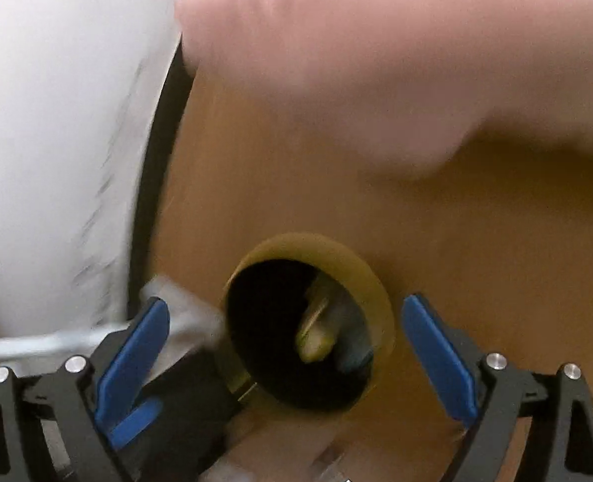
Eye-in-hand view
[request] which one is more distant the point at 278,77 or the point at 105,279
Tell me briefly.
[reply] Looks like the point at 105,279.
[request] Of the point at 336,321 and the point at 140,246, which lies nearer to the camera? Answer in a sentence.
[reply] The point at 336,321 is closest.
[request] Quick check: how far is the point at 278,77 from the point at 336,321, in centimetres? Tell me briefly.
[reply] Looks like 39.4 cm.
[request] By what amount is the point at 69,17 deeper than the point at 407,111, in centimetres? Tell me briefly.
[reply] by 20.9 cm
[request] Given 20 cm, is the point at 348,283 nearer the camera than that?
[reply] No
